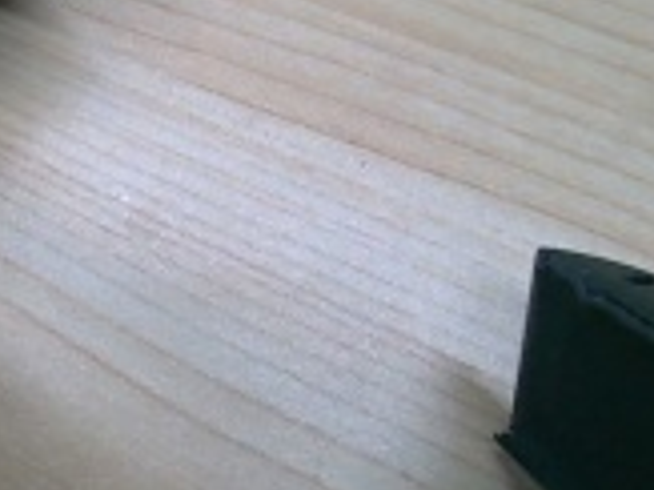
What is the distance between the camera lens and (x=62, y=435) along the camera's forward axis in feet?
0.351

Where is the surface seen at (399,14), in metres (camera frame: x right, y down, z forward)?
(0.011, -0.038, 0.149)

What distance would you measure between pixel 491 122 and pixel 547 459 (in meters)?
0.061

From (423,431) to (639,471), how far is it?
0.038m

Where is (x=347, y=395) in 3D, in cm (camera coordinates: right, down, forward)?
(0.2, 2.0, 11.7)

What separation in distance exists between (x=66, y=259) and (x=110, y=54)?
0.037 meters

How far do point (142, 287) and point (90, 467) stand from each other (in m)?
0.026

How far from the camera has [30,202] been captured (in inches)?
4.77

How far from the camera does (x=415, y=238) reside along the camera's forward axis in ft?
0.427

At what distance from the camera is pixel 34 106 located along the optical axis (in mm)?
128

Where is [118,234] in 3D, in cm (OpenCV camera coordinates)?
(-3.0, -0.1, 12.1)

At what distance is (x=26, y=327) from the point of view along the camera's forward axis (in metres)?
0.112

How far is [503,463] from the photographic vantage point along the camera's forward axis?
0.118 m

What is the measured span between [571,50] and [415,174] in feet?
0.120

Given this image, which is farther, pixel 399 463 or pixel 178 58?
pixel 178 58

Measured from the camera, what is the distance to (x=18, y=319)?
0.113m

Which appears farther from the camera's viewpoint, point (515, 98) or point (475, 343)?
point (515, 98)

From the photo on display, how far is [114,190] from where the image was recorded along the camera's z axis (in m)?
0.125

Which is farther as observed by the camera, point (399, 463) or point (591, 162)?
point (591, 162)

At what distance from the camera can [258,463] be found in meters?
0.111
